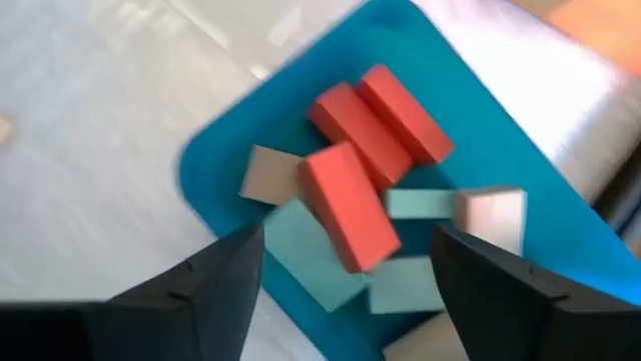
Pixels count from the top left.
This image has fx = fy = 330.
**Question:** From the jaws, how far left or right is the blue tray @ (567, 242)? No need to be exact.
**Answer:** 5 in right.

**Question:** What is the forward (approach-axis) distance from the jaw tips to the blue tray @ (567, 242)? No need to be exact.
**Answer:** 2 in.

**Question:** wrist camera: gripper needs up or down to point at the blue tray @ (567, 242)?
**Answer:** Down.

